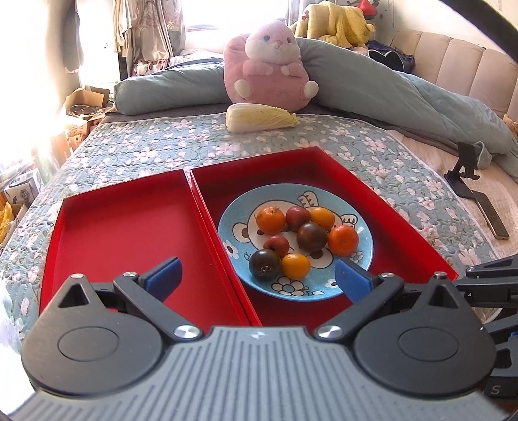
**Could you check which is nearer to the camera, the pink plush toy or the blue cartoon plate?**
The blue cartoon plate.

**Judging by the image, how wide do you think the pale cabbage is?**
Approximately 2.9 inches.

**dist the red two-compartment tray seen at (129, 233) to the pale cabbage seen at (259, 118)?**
Approximately 17.7 inches.

